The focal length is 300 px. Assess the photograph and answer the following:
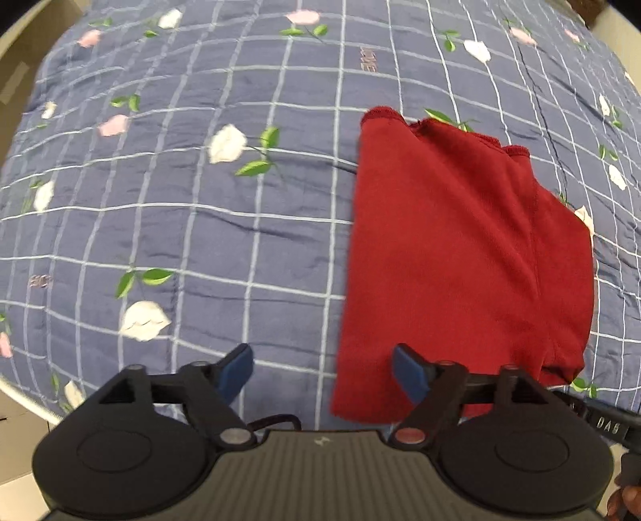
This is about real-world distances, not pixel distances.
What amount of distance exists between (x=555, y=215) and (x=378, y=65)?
0.270 meters

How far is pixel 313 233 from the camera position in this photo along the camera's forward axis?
0.262m

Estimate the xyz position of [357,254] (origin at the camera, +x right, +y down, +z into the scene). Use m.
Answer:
(0.027, -0.019, 0.234)

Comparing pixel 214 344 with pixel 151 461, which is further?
pixel 214 344

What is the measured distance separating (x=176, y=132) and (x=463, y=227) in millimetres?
320

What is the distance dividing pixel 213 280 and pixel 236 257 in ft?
0.100

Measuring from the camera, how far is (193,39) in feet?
1.012

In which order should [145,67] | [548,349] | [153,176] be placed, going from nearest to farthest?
[548,349] < [153,176] < [145,67]

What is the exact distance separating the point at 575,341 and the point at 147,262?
17.75 inches

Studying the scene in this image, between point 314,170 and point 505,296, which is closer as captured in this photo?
point 505,296

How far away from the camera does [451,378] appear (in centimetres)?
8.9

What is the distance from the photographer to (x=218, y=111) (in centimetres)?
28.5

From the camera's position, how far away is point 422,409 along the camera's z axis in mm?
72

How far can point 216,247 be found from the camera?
0.263m

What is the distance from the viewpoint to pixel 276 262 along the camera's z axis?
0.853ft

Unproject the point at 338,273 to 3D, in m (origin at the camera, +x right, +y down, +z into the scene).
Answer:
(0.013, -0.004, 0.256)

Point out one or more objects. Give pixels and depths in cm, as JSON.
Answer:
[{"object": "blue checked bedspread", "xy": [200, 200], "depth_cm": 27.0}, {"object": "small red garment", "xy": [461, 257], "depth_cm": 23.4}]

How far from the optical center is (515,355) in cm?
22.2
